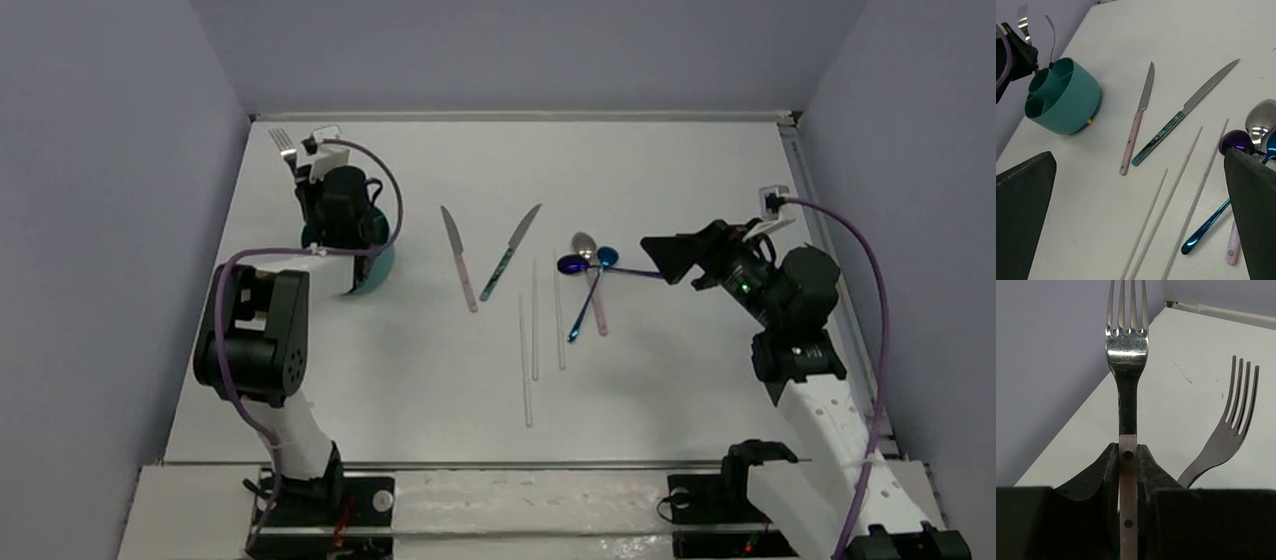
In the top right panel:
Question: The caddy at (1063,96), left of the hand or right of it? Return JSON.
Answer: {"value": "left"}

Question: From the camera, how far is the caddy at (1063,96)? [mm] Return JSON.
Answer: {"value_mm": 558}

